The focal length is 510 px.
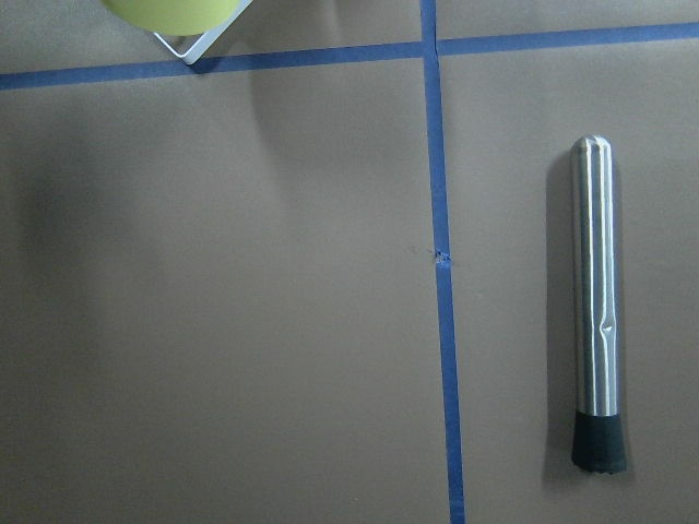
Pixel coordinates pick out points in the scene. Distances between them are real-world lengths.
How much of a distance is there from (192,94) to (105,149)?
2.67 inches

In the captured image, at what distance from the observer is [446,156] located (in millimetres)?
331

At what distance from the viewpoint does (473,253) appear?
1.097ft

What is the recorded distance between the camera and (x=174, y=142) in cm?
33.2

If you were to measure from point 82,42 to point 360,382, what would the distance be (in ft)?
0.95

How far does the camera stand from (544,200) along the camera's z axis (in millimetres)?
331

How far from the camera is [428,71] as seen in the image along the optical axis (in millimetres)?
327

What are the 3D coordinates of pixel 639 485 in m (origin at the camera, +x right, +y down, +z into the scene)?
(0.196, 0.149, 0.343)

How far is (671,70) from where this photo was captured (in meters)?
0.33

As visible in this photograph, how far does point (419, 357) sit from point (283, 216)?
0.13m

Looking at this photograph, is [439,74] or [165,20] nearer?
[165,20]

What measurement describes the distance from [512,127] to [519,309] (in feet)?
0.39

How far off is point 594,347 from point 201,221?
0.27 metres

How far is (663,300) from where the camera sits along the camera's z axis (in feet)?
1.10

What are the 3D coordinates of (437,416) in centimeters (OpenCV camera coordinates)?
(5.9, 10.2, 34.2)

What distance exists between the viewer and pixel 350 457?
344mm

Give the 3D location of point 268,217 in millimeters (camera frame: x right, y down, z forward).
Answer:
(-54, -31, 335)

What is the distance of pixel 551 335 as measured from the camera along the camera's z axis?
13.27 inches

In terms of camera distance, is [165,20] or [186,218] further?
[186,218]

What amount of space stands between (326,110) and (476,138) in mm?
99
